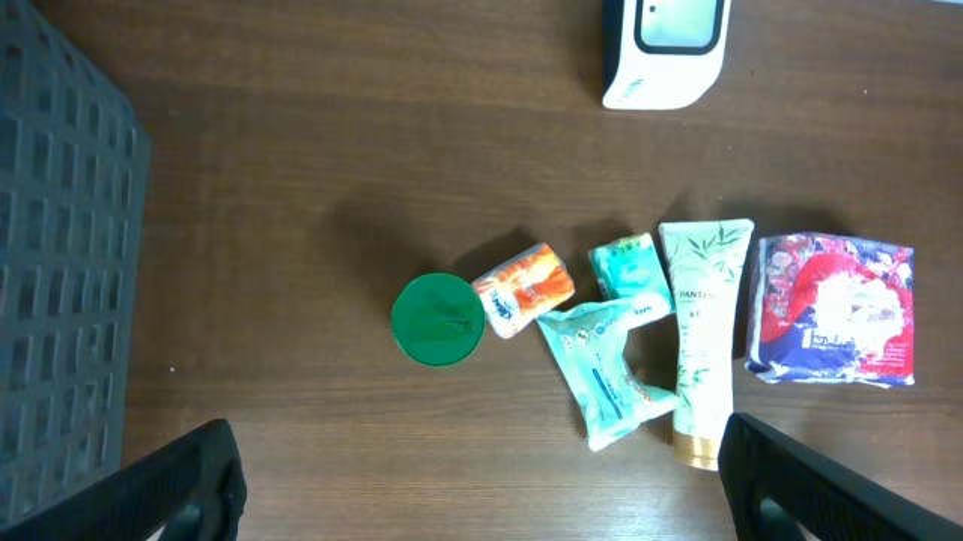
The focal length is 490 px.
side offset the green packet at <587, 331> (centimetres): right 8
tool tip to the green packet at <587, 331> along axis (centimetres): 27
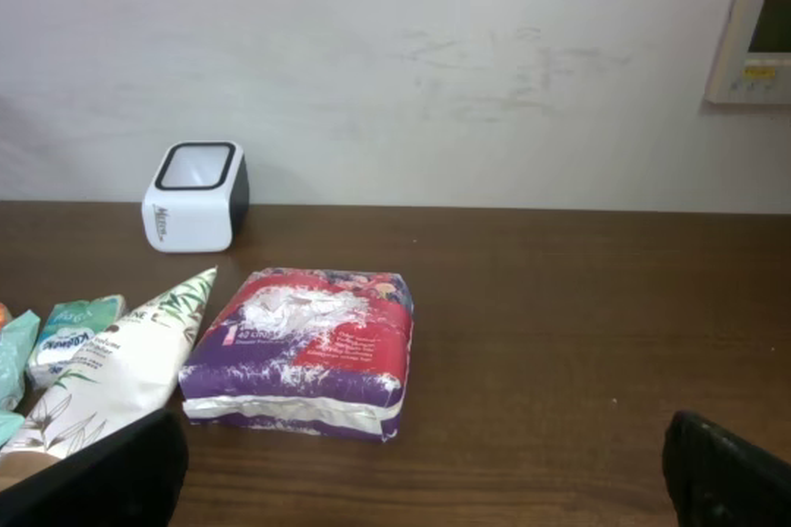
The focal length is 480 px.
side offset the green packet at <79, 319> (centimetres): left 26
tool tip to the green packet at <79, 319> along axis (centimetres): 23
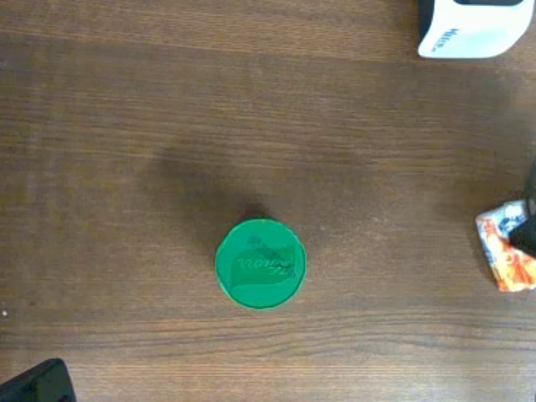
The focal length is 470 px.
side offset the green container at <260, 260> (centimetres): left 3
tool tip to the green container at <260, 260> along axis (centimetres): 22
